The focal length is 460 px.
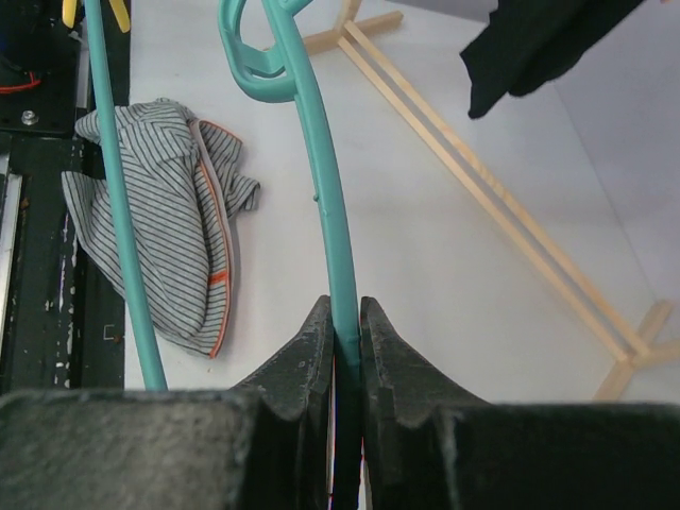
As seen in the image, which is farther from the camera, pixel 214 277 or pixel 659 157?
pixel 659 157

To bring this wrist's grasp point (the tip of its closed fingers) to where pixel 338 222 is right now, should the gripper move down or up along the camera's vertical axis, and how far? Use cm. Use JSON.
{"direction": "up", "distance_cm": 2.5}

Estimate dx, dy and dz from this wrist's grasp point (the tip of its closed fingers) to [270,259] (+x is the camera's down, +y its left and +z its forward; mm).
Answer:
(-12, 75, 328)

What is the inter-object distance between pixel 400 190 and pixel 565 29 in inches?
10.96

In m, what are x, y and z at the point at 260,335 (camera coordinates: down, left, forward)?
(0.076, 0.075, 0.439)

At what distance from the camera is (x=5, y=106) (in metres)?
0.450

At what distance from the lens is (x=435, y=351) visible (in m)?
0.490

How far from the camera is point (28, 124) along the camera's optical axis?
449 mm

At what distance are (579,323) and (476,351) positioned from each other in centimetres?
17.1

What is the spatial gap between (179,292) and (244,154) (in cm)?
18.9

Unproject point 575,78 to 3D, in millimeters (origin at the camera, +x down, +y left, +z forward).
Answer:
(-312, -415, 790)

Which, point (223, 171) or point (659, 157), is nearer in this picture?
point (223, 171)

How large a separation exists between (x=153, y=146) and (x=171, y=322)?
0.548 feet

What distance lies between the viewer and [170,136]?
0.438 meters

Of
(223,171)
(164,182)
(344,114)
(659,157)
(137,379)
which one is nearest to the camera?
(137,379)

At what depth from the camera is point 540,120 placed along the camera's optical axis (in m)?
0.754

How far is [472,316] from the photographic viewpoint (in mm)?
527

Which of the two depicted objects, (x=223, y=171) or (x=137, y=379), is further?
(x=223, y=171)

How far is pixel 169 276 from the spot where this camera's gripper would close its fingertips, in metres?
0.313

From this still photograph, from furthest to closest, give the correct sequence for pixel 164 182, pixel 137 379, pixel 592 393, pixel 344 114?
pixel 344 114 > pixel 592 393 > pixel 164 182 > pixel 137 379

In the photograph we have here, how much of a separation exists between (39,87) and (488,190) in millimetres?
536

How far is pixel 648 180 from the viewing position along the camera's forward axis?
0.670 metres

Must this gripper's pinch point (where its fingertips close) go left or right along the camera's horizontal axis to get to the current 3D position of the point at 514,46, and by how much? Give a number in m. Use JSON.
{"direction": "right", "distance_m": 0.133}

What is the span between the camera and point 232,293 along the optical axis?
0.449m

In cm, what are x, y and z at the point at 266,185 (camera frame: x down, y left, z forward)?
(-7.8, 8.2, 51.8)

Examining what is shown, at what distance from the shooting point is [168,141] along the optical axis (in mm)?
437

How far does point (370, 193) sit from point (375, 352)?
475 millimetres
